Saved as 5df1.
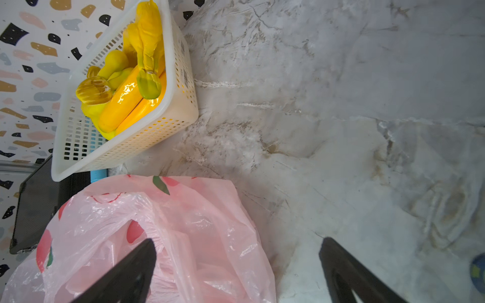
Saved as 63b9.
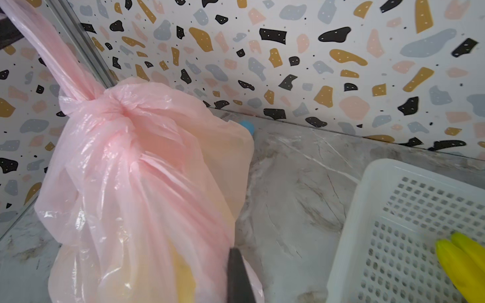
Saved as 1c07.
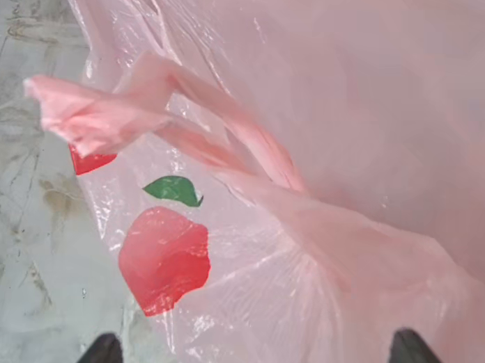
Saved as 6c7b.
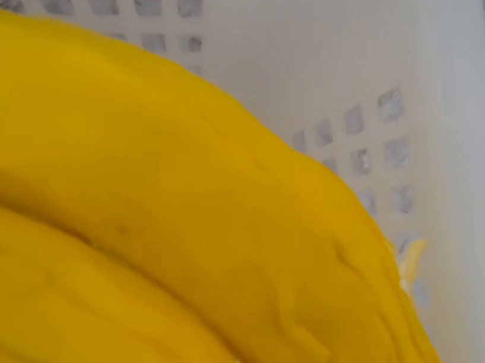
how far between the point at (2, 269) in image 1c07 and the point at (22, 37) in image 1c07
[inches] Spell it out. eight inches
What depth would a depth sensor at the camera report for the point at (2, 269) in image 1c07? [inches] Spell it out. fourteen inches
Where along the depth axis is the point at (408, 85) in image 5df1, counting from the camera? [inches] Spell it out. eight inches
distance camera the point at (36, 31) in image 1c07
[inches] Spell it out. eighteen inches
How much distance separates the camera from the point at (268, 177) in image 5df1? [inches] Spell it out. ten inches
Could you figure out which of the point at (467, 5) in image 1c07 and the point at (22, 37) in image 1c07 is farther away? the point at (22, 37) in image 1c07
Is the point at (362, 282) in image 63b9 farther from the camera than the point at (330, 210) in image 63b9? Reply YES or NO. NO
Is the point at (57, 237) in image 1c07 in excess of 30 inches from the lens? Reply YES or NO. NO
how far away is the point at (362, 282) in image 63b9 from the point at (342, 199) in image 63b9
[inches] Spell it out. five inches
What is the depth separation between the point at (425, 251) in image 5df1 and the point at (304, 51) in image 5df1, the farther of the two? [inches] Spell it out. four inches
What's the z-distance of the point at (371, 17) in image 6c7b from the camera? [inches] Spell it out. four inches
